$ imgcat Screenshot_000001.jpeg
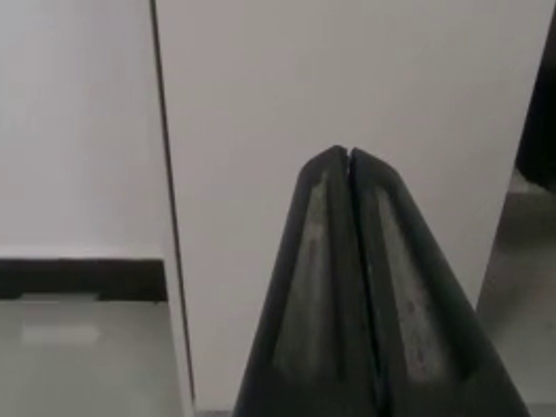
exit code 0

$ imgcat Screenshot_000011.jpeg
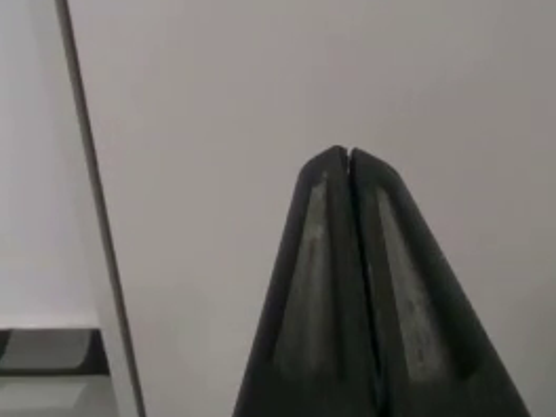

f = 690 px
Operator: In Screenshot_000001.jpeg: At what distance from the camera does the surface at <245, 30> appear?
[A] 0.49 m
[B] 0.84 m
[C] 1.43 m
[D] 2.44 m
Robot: [A] 0.49 m
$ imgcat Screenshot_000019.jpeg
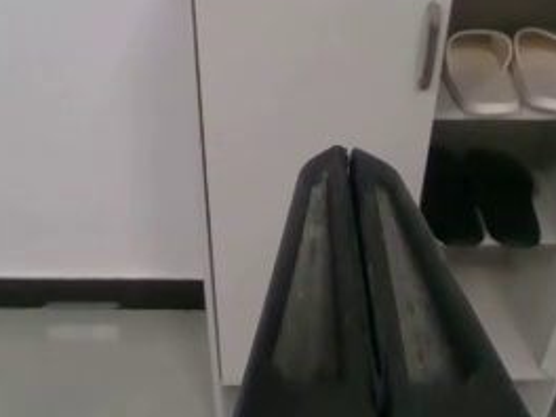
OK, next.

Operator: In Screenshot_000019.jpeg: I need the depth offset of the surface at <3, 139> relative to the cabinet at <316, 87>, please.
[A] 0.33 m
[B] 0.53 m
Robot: [A] 0.33 m
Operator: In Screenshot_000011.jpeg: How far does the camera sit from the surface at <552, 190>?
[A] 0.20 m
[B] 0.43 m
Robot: [B] 0.43 m
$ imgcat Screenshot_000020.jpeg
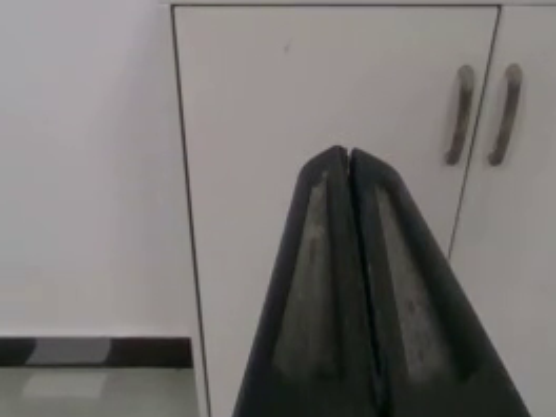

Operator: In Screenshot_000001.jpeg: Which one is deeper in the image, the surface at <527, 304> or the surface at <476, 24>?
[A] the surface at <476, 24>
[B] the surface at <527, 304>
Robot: [B] the surface at <527, 304>
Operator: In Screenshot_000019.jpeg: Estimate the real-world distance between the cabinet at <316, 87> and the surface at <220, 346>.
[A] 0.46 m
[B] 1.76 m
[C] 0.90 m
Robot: [A] 0.46 m
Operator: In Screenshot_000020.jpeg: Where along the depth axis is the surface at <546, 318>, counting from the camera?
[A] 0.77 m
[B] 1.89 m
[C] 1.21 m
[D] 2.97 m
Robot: [A] 0.77 m
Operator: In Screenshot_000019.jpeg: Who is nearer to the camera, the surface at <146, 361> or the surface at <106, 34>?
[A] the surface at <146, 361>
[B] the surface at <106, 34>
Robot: [B] the surface at <106, 34>
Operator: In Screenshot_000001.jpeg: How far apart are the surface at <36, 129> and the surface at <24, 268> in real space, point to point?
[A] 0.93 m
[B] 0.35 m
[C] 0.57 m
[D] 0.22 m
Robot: [D] 0.22 m
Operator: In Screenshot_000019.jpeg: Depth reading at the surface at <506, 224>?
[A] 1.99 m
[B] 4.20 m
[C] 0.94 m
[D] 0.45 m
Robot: [C] 0.94 m
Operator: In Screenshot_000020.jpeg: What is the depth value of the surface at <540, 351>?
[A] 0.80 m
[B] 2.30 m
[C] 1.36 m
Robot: [A] 0.80 m
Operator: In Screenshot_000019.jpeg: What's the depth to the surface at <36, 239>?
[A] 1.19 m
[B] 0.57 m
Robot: [A] 1.19 m
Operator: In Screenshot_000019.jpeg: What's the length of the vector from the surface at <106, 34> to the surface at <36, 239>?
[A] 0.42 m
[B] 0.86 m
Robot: [A] 0.42 m
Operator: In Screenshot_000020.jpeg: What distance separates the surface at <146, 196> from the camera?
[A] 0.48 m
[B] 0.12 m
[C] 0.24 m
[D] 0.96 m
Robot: [D] 0.96 m
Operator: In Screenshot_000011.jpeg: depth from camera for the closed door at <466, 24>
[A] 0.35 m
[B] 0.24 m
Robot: [A] 0.35 m
